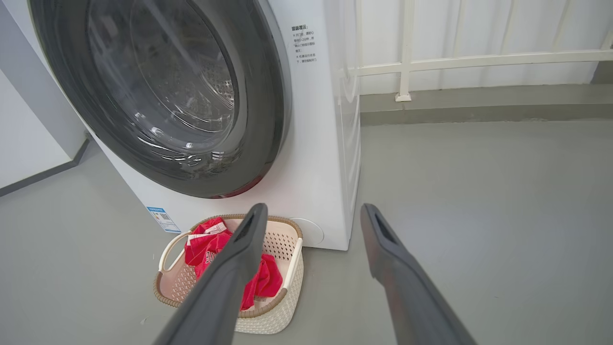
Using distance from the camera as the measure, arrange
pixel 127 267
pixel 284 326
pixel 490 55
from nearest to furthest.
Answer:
pixel 284 326, pixel 127 267, pixel 490 55

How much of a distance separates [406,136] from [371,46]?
548 mm

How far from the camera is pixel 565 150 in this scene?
826 mm

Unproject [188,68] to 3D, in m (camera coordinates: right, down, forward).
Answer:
(-0.215, -0.226, 0.425)

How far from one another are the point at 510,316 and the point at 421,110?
94.5cm

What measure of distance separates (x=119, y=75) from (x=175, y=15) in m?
0.226

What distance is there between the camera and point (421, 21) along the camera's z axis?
1.111 m

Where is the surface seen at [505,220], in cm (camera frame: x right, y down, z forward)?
(55.8, 8.0, 64.0)

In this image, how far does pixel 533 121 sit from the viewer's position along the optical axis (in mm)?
1013

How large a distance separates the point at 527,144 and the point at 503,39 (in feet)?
1.831

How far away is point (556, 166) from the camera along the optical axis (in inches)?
30.15

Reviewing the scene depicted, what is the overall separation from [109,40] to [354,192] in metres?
0.675

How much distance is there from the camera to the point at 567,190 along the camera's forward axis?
0.679 m

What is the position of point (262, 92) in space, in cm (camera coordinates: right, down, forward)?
(-6.5, -14.8, 34.8)

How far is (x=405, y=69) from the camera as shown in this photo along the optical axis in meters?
1.183

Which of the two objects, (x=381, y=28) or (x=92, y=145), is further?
(x=92, y=145)

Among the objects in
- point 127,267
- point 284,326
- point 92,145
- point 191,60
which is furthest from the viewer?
point 92,145

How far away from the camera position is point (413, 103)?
1201 mm

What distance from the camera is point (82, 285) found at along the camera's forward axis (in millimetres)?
715

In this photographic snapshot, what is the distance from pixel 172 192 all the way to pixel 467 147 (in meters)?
1.081

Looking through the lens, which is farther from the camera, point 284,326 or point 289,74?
point 284,326

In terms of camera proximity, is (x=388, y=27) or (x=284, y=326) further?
(x=388, y=27)

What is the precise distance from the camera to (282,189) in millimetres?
528
